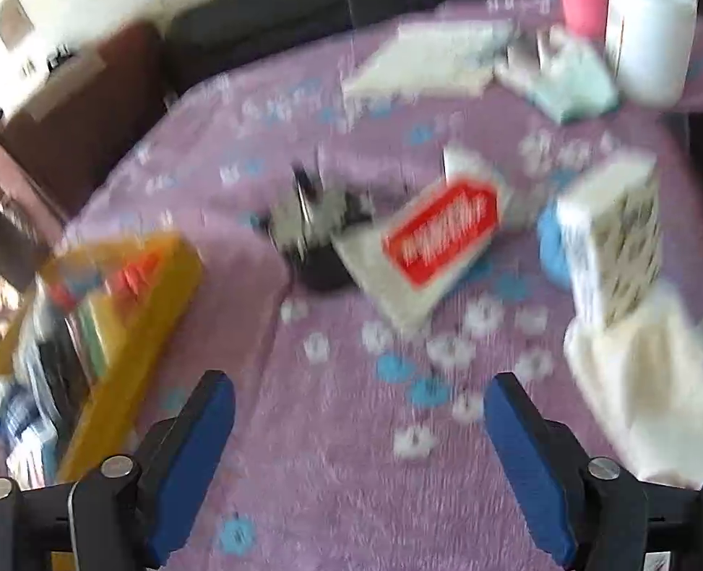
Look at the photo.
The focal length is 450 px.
Which is more close to camera, the point at (252, 335) or the point at (59, 97)?
Answer: point at (252, 335)
Is the white canister at (650, 40) less than 0.19 metres out from the lens? (yes/no)
Answer: no
Is the point at (135, 240) located more distant from the camera compared to the point at (474, 37)? (yes/no)
Answer: no
